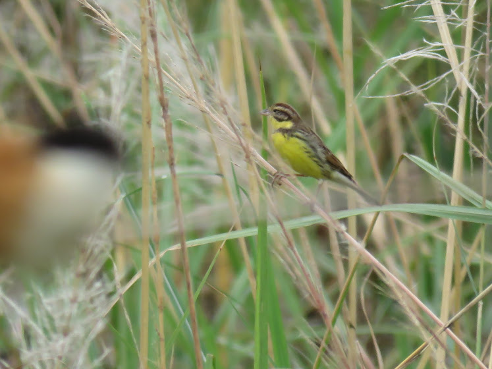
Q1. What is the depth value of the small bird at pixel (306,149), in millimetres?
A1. About 935 millimetres.

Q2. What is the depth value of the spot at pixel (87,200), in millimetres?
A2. About 485 millimetres.

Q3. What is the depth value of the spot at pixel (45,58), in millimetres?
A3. About 1150 millimetres.

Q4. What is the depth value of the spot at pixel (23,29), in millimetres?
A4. About 1157 millimetres.

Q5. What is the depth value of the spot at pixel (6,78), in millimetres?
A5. About 1143 millimetres.

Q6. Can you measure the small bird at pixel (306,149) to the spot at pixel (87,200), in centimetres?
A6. About 47.2 centimetres.

